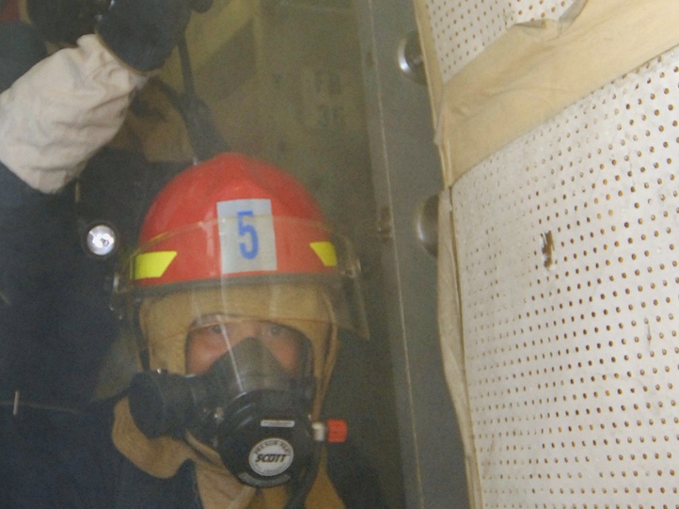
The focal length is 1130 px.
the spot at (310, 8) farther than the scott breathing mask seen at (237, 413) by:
1.4 feet
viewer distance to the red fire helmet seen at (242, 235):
4.2 feet
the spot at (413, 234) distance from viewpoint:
4.4 feet
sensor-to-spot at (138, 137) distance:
5.1 feet
